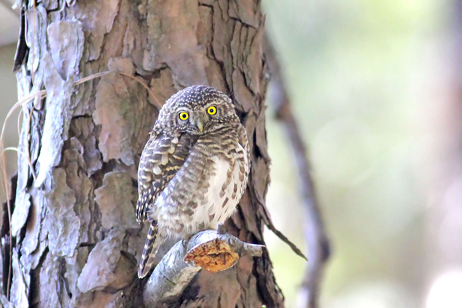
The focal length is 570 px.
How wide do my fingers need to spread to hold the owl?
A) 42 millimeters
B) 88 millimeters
B

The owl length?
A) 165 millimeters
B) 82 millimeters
A

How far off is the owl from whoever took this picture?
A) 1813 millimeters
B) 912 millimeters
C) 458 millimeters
C

